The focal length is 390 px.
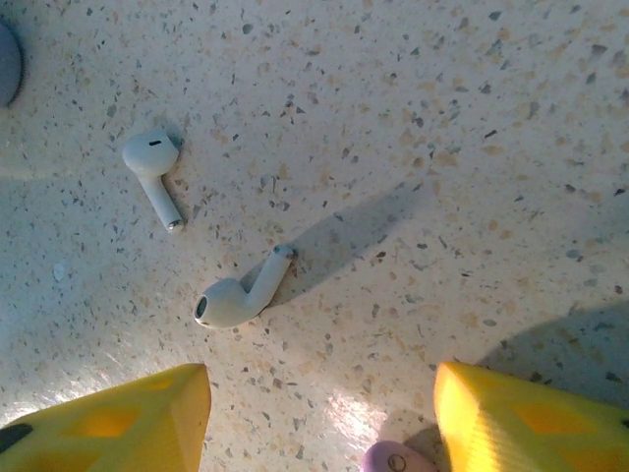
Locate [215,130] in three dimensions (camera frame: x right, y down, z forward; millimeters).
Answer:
(-31, -34, 120)

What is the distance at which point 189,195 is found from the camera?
126mm

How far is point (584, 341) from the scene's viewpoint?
0.264ft

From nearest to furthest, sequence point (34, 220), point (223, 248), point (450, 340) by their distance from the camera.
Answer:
1. point (450, 340)
2. point (223, 248)
3. point (34, 220)

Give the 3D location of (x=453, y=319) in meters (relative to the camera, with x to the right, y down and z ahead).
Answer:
(0.033, 0.019, 0.092)

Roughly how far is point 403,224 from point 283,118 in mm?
45

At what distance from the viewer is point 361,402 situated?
0.10m

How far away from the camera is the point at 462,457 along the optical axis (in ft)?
0.26

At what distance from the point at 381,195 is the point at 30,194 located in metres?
0.16

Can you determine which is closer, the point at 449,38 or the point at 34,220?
the point at 449,38

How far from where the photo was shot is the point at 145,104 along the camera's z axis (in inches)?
5.21

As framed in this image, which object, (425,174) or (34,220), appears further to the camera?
(34,220)

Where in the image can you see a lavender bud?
(392, 458)

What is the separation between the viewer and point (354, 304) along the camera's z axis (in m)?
0.10

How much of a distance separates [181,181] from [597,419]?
0.12 m

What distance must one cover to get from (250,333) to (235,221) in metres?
0.04

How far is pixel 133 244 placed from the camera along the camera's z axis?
13.9cm

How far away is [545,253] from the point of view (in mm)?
83
